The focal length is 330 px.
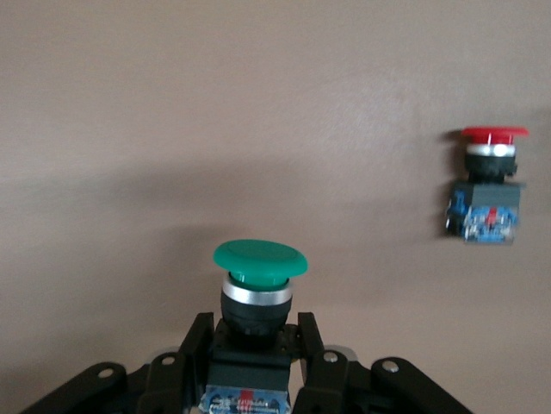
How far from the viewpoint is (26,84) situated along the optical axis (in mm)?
233

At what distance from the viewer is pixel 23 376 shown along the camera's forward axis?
0.265 meters

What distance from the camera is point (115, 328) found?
262mm

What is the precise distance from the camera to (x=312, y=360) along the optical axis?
11.8 centimetres

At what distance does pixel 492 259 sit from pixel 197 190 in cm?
23.4

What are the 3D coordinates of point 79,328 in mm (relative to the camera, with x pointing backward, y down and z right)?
(-261, 95, -157)

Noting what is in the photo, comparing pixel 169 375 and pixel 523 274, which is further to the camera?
pixel 523 274

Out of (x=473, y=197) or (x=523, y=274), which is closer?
(x=473, y=197)

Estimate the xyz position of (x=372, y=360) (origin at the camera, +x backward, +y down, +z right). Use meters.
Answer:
(-0.269, 0.123, 0.077)

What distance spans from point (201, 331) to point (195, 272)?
0.120 m

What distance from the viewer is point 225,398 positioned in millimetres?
128

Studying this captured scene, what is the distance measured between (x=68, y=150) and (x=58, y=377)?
0.597ft

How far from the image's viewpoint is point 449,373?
27.2 cm

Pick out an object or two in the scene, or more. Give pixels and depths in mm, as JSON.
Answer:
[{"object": "button", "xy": [258, 285], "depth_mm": 131}]

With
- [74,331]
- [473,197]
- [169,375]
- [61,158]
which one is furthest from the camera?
[74,331]

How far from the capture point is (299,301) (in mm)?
261

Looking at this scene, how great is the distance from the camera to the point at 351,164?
9.63 inches

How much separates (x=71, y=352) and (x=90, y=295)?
0.169 feet
